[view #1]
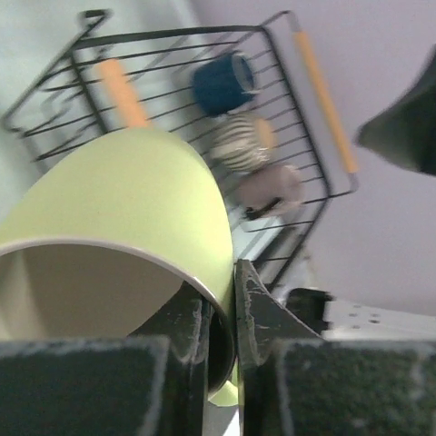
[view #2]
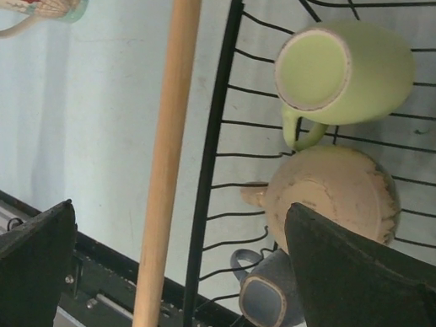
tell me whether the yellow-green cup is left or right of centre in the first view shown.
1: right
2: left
2
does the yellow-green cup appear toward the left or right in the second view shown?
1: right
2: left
1
